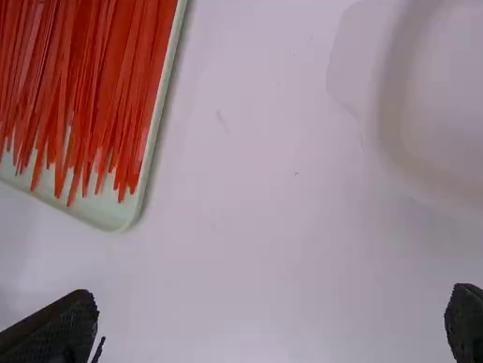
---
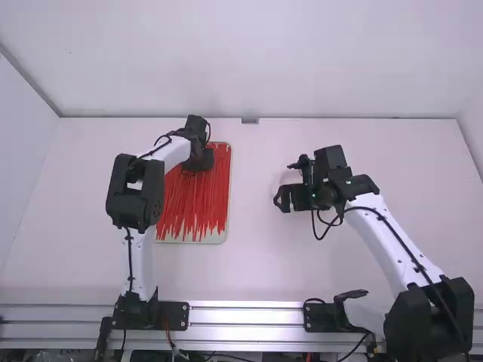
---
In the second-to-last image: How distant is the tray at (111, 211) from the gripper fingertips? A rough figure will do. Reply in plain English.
Roughly 27 cm.
